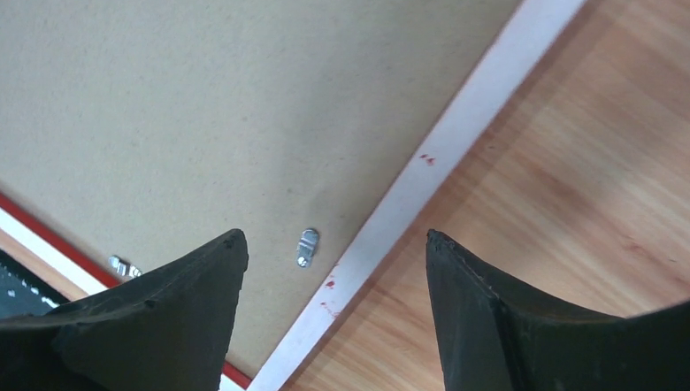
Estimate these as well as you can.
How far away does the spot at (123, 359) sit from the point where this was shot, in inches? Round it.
roughly 3in

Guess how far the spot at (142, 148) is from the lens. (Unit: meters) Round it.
roughly 0.20m

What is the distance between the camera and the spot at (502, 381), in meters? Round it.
roughly 0.07m

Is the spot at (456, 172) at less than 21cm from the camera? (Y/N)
Y

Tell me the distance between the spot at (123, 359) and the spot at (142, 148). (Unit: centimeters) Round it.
roughly 15cm

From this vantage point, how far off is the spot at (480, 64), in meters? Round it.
roughly 0.13m

